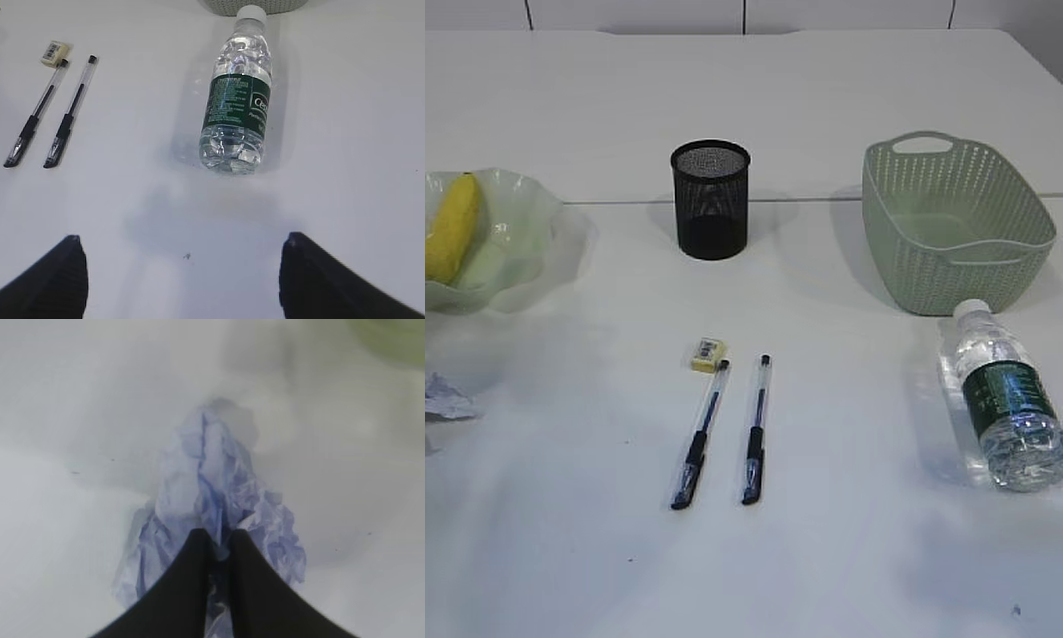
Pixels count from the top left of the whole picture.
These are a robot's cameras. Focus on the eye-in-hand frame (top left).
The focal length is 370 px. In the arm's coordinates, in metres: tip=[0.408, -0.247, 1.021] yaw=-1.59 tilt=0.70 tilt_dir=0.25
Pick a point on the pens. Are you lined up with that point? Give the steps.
Pens: pixel (35, 113)
Where the gripper would land if it went straight down: (232, 254)
Error right in the image ≈ -0.231 m
Error up in the image ≈ 0.169 m
Image right, in the arm's axes = (cos(yaw), sin(yaw)) = (cos(-1.59), sin(-1.59)) = (-0.019, -1.000)
Image up, in the arm's axes = (-sin(yaw), cos(yaw)) = (1.000, -0.019)
Move = error right × image right + error up × image up = -0.231 × (-0.019, -1.000) + 0.169 × (1.000, -0.019) = (0.173, 0.228) m
Target = tip + move = (0.408, -0.247) + (0.173, 0.228) = (0.581, -0.019) m
Length of the move = √(0.173² + 0.228²) = 0.286 m
Lined up (within 0.02 m)? 0.286 ≥ 0.02, so no
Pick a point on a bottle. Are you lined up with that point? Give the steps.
Bottle: pixel (237, 106)
Where the gripper would land if it went straight down: (232, 254)
Error right in the image ≈ 0.013 m
Error up in the image ≈ 0.131 m
Image right, in the arm's axes = (cos(yaw), sin(yaw)) = (cos(-1.59), sin(-1.59)) = (-0.019, -1.000)
Image up, in the arm's axes = (-sin(yaw), cos(yaw)) = (1.000, -0.019)
Move = error right × image right + error up × image up = 0.013 × (-0.019, -1.000) + 0.131 × (1.000, -0.019) = (0.131, -0.015) m
Target = tip + move = (0.408, -0.247) + (0.131, -0.015) = (0.539, -0.262) m
Length of the move = √(0.131² + (-0.015)²) = 0.132 m
Lined up (within 0.02 m)? 0.132 ≥ 0.02, so no
